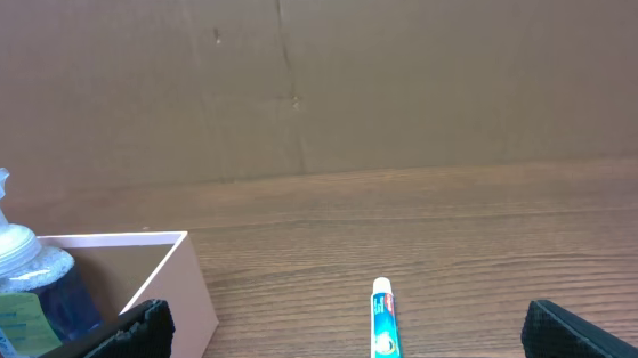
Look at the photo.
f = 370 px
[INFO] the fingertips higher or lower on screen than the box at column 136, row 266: lower
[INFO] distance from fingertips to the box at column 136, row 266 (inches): 12
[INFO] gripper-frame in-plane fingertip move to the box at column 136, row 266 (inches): 7 left / 5 down
